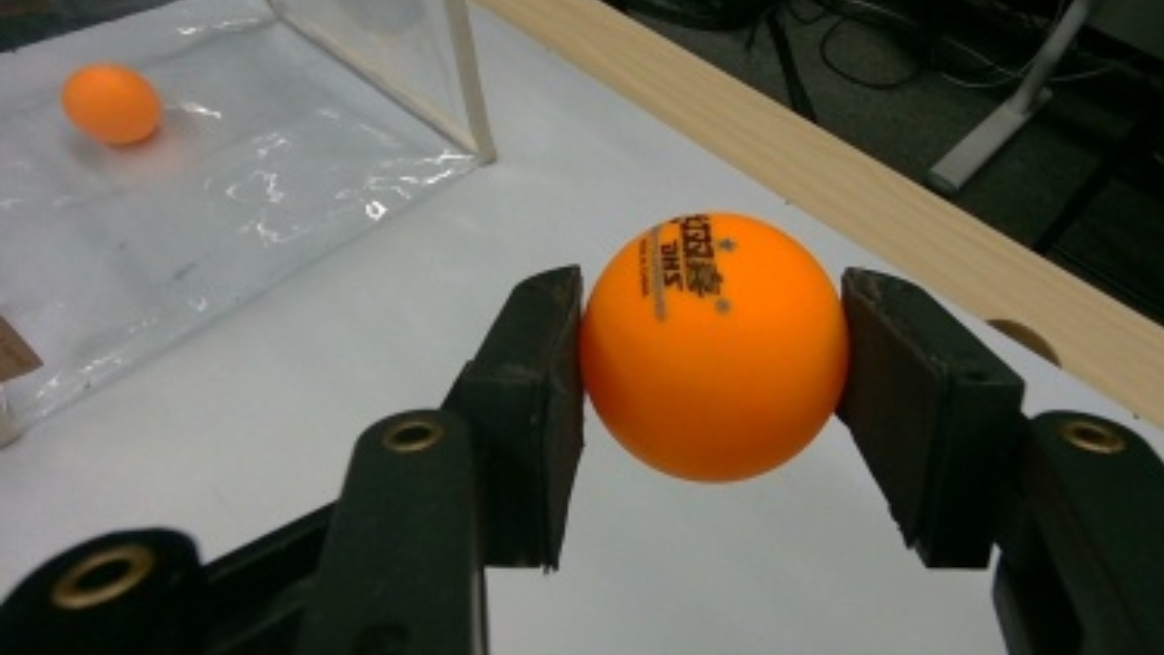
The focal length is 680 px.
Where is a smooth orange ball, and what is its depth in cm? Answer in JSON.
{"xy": [113, 100], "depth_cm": 34.5}
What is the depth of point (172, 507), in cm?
25.5
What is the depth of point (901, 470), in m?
0.08
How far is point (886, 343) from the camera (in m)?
0.08
